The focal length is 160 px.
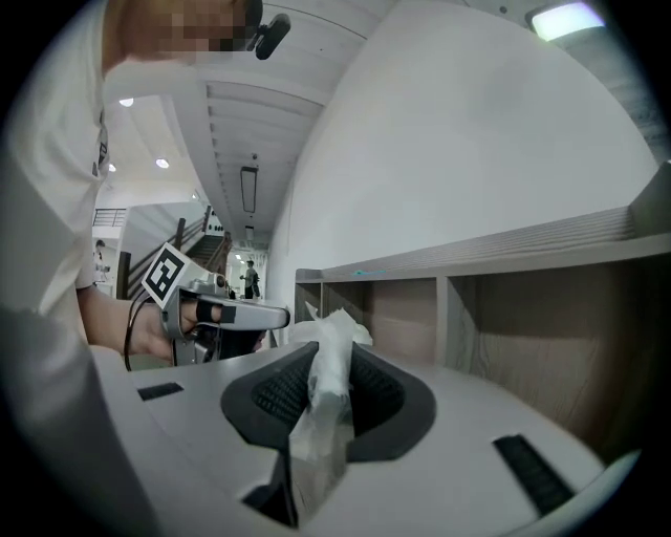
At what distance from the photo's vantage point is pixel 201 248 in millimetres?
4129

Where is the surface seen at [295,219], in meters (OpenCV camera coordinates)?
(-0.428, -0.441, 1.514)

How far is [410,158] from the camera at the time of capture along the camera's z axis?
1.110ft

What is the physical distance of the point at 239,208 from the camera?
9.977 feet

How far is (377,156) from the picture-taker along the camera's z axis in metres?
0.45

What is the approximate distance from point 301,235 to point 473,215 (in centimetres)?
114.2

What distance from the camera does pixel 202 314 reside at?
0.15 metres

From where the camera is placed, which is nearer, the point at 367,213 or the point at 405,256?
the point at 405,256

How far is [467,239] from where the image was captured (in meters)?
0.23

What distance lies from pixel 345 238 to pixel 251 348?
0.50 metres

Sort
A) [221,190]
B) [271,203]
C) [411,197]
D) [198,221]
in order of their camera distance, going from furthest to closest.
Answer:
[198,221], [271,203], [221,190], [411,197]

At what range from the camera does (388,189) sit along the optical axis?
0.41 metres

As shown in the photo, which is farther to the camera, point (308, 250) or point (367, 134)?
point (308, 250)

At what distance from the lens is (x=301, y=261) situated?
3.818ft

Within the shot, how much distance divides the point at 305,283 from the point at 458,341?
24.65 inches

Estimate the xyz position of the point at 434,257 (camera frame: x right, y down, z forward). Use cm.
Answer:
(18.6, -1.3, 27.9)

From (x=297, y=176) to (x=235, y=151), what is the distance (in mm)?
977

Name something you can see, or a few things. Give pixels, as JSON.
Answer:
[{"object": "pack", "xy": [326, 404]}]
